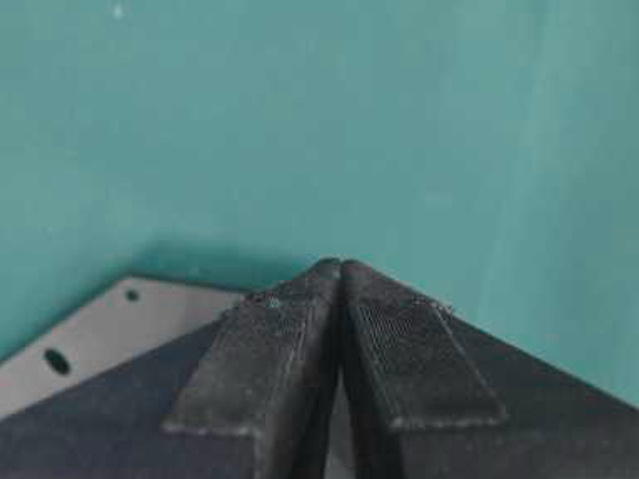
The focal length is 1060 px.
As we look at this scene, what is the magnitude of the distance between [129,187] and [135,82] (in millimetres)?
40

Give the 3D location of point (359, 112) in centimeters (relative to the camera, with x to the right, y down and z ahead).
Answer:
(1.5, -4.8, 40.1)

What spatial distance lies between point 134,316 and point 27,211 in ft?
0.189

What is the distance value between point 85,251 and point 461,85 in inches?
6.18

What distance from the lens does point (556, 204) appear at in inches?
16.31

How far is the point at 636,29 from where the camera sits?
1.307ft

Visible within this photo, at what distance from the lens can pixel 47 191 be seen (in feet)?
1.324

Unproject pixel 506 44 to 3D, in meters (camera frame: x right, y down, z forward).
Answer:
(0.070, -0.073, 0.397)

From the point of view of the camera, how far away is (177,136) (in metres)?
0.400

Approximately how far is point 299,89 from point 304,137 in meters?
0.018

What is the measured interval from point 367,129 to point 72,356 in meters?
0.142

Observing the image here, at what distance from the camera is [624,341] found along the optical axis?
0.430m

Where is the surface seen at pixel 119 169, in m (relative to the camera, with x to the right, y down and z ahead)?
(-0.076, -0.027, 0.403)

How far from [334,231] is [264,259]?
3.0 cm

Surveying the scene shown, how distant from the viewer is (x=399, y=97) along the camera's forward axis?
1.314 feet

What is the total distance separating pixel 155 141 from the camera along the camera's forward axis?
40.0cm

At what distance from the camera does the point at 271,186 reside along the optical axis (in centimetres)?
40.7

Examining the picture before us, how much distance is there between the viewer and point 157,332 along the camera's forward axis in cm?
40.3
